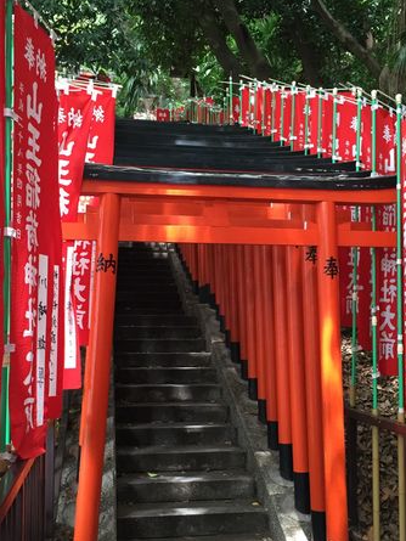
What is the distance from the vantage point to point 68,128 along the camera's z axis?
5.87 metres

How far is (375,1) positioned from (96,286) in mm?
10401

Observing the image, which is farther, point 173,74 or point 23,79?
point 173,74

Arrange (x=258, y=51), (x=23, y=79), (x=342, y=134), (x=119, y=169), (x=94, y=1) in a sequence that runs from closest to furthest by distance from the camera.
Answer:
(x=23, y=79)
(x=119, y=169)
(x=342, y=134)
(x=94, y=1)
(x=258, y=51)

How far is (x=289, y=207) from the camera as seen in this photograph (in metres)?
5.19

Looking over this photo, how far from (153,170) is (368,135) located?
7.96 ft

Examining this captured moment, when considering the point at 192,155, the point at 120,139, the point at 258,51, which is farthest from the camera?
the point at 258,51

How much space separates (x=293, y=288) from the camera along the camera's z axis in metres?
5.15

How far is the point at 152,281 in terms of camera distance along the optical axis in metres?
10.8

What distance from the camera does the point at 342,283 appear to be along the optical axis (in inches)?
234

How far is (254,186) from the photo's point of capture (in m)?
4.57

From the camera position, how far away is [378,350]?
16.2 ft

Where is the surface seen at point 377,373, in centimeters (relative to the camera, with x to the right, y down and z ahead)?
(135, 80, 479)

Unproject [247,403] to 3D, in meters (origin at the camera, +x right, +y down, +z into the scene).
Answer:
(0.47, 1.40, 6.56)

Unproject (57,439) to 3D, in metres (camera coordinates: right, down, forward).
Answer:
(-1.29, 1.50, 5.50)

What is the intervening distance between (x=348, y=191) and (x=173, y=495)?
3.09 m

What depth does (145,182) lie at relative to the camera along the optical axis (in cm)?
446

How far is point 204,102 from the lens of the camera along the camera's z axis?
16767 mm

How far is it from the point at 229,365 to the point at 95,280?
10.3 feet

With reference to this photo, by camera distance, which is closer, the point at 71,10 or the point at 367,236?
the point at 367,236

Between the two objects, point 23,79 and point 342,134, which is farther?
point 342,134

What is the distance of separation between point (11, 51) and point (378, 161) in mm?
3750

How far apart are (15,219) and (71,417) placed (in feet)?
13.3
